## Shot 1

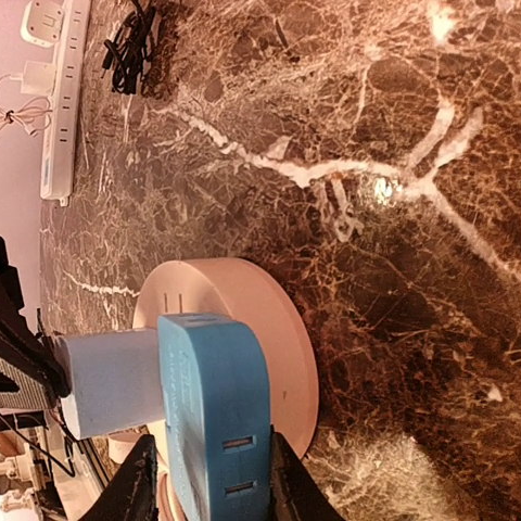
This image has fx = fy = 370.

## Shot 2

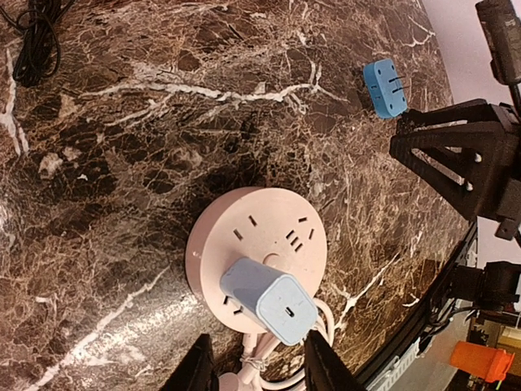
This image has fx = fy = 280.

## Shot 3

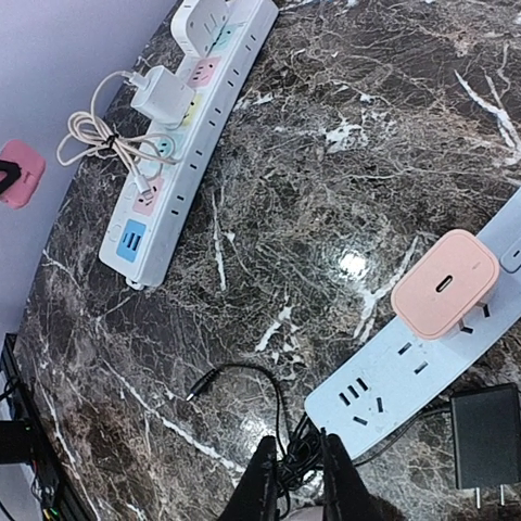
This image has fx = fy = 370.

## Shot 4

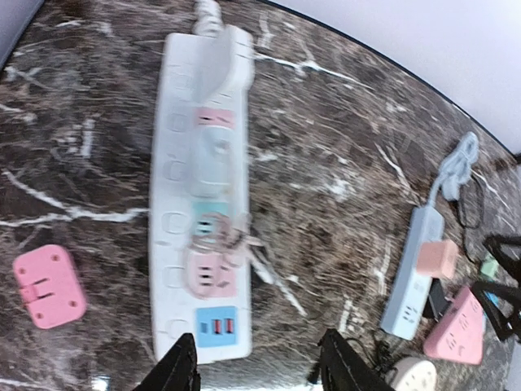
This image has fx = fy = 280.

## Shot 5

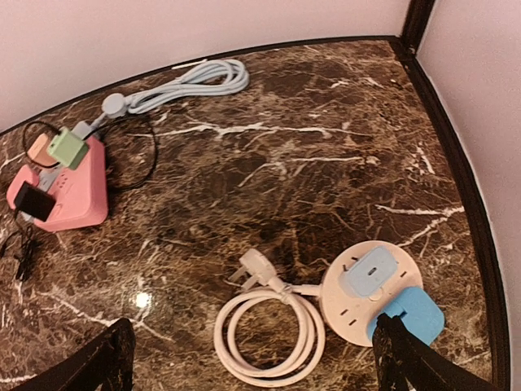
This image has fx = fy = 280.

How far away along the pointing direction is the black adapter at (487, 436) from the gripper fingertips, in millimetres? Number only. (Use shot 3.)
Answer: 35
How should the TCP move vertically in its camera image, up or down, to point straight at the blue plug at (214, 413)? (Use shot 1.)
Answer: up
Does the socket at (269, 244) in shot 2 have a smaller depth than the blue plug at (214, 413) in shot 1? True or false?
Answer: False.
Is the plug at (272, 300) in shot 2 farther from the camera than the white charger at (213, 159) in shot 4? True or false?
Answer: False.
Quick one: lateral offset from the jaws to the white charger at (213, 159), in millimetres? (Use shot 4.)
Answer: 36 left
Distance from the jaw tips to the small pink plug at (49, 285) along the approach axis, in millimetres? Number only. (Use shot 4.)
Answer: 69
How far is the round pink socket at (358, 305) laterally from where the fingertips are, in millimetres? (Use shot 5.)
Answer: 95 right
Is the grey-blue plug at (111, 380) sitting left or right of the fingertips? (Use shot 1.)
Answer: left
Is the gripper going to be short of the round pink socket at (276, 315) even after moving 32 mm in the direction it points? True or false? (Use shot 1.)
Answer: True.
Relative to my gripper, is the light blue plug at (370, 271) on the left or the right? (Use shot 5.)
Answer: right
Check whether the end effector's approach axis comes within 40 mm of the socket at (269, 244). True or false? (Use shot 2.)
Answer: True.
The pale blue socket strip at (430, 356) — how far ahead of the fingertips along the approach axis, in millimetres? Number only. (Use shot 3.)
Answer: 69
